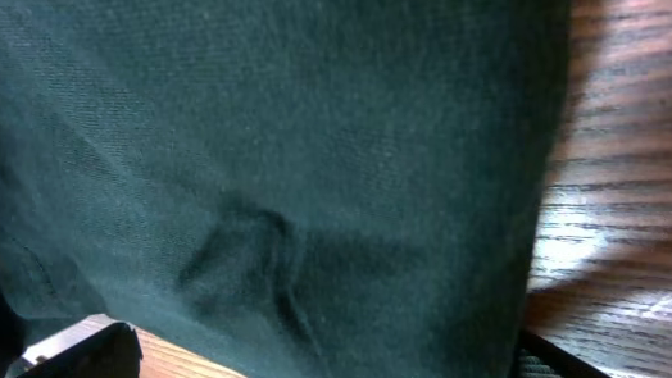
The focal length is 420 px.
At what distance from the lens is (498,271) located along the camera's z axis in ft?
0.272

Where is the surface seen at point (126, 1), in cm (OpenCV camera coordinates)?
(-4.2, -3.7, 8.1)

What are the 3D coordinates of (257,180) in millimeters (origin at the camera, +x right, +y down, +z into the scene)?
(-19, -2, 97)

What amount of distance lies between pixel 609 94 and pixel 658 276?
0.034 m

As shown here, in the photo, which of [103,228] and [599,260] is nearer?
[599,260]

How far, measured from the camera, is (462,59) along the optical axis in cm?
6.3

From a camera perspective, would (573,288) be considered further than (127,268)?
No

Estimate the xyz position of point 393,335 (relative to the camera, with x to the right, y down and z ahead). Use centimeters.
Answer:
(1.3, 3.4, 9.6)

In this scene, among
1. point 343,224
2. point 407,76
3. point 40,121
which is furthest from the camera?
point 40,121

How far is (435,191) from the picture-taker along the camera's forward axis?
7.5 centimetres

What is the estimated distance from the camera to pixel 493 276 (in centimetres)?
8.4

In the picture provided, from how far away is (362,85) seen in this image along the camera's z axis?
0.231 feet

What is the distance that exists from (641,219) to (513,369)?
0.039 m

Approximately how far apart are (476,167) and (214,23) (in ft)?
0.175

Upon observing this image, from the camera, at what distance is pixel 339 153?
0.081 m

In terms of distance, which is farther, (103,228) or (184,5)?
(103,228)

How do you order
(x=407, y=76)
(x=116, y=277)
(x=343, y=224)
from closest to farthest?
(x=407, y=76) → (x=343, y=224) → (x=116, y=277)

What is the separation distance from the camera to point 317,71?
0.072 m

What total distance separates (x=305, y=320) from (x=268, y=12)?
3.02 inches

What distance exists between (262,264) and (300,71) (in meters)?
0.058

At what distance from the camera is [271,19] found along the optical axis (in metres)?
0.070

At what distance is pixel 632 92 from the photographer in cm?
6.2
